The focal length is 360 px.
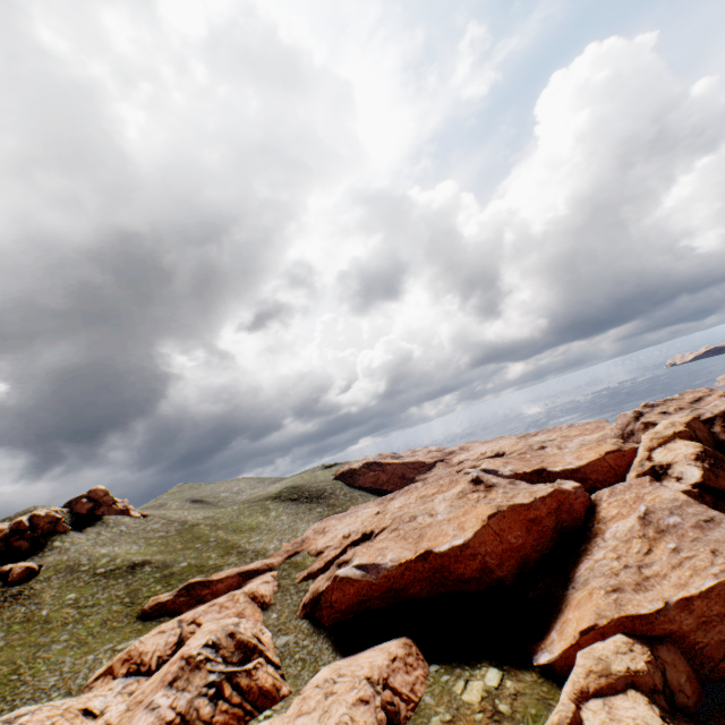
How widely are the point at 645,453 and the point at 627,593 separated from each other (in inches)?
1310

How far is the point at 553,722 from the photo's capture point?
25141mm

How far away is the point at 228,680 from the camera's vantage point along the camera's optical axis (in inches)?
1221

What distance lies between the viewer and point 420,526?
2053 inches

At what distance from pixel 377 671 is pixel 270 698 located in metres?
9.89

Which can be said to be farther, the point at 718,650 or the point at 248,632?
the point at 248,632

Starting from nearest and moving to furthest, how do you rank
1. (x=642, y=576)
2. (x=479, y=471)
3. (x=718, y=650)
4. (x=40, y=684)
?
(x=718, y=650) < (x=642, y=576) < (x=40, y=684) < (x=479, y=471)

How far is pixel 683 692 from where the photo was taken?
26.6 meters

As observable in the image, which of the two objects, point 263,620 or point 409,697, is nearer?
point 409,697

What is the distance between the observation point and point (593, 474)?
6147cm

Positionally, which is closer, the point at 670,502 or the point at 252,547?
the point at 670,502

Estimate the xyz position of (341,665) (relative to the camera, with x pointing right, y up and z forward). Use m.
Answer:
(-1.96, -28.32, 33.88)

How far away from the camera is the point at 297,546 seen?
2415 inches

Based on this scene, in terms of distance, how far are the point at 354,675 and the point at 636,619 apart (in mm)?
23823

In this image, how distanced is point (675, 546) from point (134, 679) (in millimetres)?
54514

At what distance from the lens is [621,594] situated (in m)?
32.8

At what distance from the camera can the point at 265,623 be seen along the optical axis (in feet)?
145

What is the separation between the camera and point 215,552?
62.5 m

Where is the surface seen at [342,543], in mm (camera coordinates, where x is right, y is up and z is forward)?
(-3074, -28022, 56219)

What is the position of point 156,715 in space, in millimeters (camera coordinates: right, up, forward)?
(-15731, -26998, 27734)

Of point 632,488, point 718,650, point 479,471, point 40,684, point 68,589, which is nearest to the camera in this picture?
point 718,650

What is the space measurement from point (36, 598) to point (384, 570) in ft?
167

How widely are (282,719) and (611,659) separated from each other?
26.2 meters
